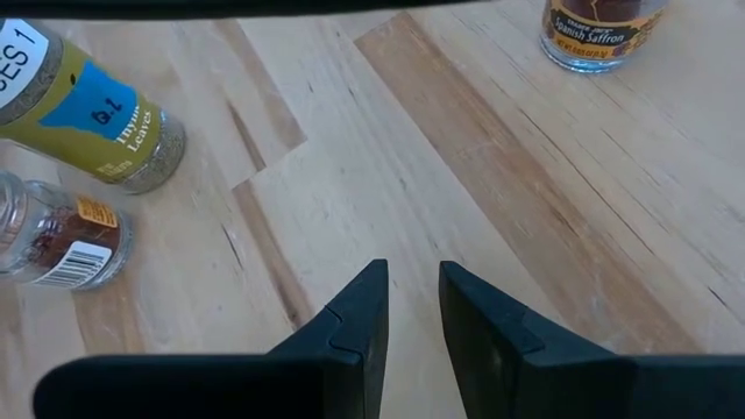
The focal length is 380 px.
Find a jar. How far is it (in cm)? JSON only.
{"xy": [65, 234], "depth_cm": 14.9}
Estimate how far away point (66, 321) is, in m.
0.173
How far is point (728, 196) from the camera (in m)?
0.132
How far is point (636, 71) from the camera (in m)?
0.153
